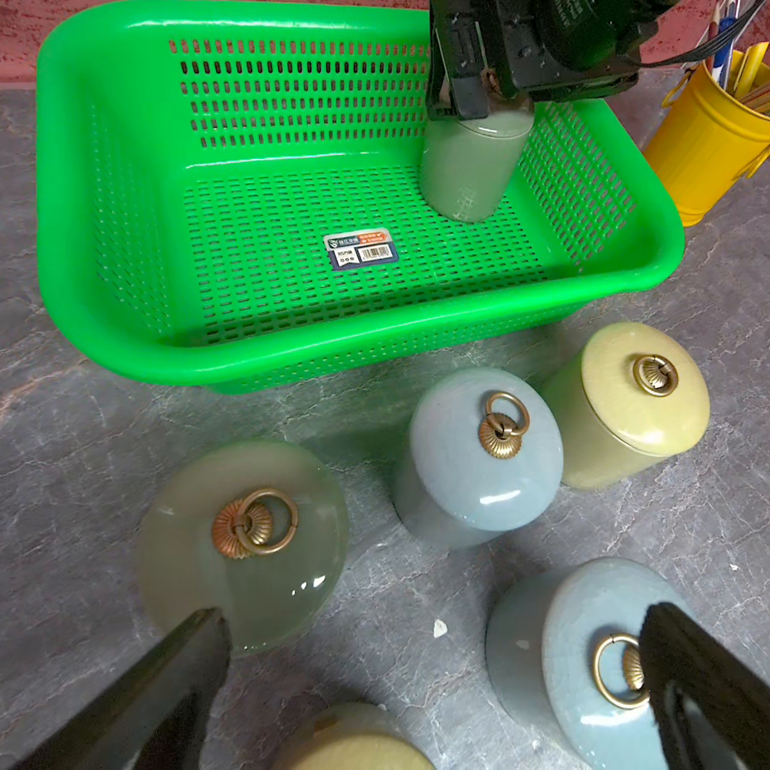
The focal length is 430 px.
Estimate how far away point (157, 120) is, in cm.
31.2
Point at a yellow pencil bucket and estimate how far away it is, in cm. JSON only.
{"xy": [703, 139], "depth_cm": 39.2}
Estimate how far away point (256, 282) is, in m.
0.321
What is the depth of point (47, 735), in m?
0.199
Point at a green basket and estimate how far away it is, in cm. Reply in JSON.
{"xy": [289, 360], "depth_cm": 19.9}
